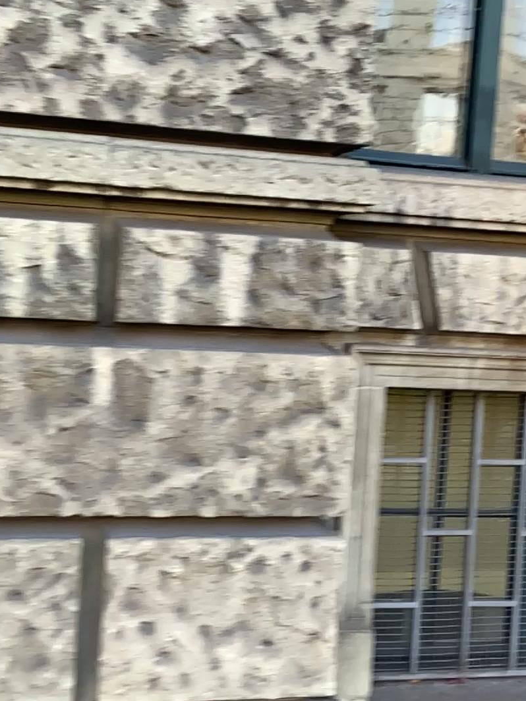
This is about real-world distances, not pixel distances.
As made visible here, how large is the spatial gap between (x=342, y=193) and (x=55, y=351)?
34.2 inches

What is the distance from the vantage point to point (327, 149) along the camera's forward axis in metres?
2.79

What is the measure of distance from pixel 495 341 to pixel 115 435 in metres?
1.26

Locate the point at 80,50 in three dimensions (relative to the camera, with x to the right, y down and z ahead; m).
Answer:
(-0.46, -0.75, 2.65)

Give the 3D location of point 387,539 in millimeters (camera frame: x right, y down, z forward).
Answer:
(410, 622, 3474)

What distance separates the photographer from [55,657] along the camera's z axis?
2.82 meters

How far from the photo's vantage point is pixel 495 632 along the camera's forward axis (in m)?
3.60

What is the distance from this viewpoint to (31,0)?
262 centimetres

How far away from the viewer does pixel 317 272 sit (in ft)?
9.26

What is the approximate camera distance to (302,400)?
2.84 m

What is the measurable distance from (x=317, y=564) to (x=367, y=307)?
729 millimetres

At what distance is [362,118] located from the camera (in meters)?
2.81

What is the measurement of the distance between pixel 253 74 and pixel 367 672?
6.34 feet

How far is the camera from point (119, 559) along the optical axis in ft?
9.22

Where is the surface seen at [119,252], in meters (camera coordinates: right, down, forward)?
(-0.37, -0.25, 2.73)

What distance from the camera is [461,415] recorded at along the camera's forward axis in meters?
3.47
